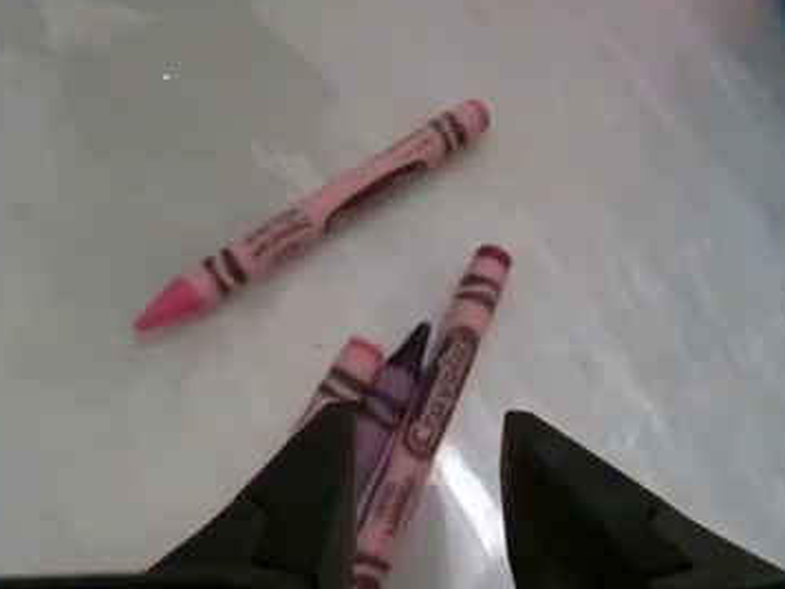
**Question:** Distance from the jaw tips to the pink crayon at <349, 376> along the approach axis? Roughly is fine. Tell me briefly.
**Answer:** Roughly 0.05 m ahead of the tips.

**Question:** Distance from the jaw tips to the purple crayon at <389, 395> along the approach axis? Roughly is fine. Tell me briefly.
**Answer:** Roughly 0.04 m ahead of the tips.

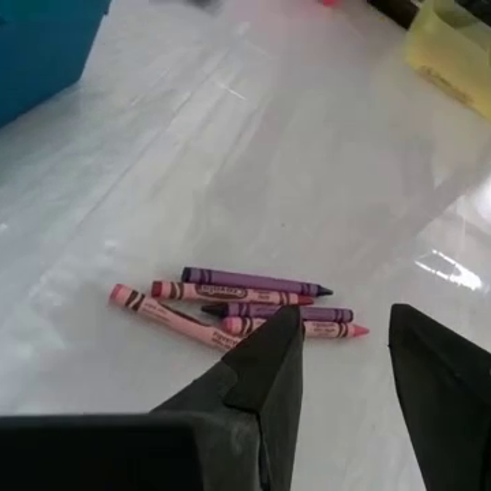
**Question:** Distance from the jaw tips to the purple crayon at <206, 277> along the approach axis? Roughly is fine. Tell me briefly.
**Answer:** Roughly 0.12 m ahead of the tips.

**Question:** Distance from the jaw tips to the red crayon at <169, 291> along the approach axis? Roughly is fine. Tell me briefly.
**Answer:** Roughly 0.10 m ahead of the tips.

